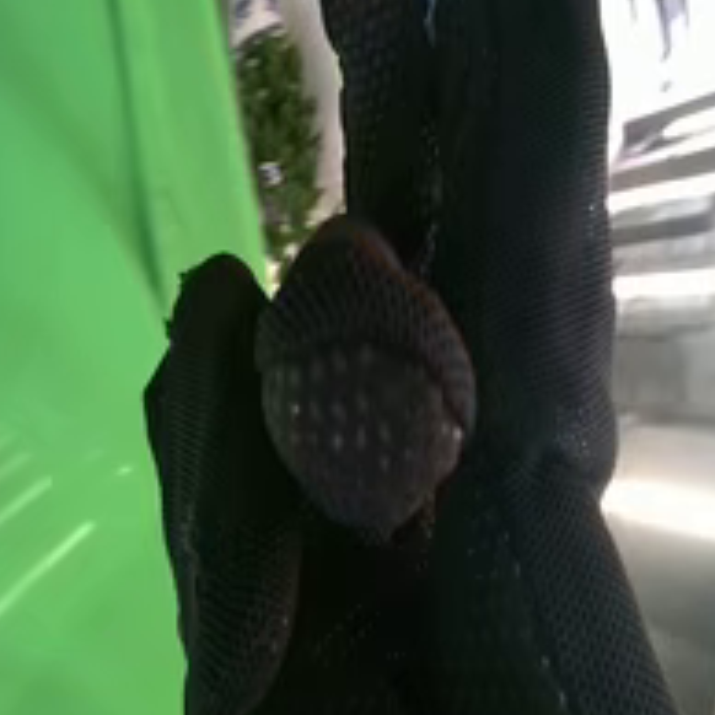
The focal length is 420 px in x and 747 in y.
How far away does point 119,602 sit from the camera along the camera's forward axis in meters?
1.16

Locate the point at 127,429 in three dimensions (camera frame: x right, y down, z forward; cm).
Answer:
(-66.4, 11.6, 118.4)

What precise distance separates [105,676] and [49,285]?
1.999ft

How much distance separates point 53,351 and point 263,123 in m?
2.33

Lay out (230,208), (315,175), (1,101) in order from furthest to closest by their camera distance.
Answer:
1. (315,175)
2. (230,208)
3. (1,101)

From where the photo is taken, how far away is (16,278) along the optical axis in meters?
0.99

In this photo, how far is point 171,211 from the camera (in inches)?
50.54

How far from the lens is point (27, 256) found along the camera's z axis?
1006 mm

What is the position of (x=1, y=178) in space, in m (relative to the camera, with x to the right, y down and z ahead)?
(-0.851, -0.241, 0.966)

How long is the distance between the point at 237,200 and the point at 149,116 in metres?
0.33

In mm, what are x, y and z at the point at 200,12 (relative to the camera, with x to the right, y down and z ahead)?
(-533, -660, 1382)

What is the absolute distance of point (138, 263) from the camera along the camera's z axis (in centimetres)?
122.7

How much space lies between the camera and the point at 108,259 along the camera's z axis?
1158 mm

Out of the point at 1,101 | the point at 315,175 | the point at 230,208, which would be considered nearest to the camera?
the point at 1,101

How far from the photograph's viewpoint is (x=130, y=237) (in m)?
1.21

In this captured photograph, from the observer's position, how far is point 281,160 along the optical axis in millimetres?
3276

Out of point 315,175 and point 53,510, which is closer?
point 53,510

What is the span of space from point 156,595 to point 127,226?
620mm

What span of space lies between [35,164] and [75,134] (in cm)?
11.3

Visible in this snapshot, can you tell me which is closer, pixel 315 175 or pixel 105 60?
pixel 105 60

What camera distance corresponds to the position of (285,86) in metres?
3.30

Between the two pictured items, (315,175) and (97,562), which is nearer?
(97,562)

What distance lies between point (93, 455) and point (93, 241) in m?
0.33
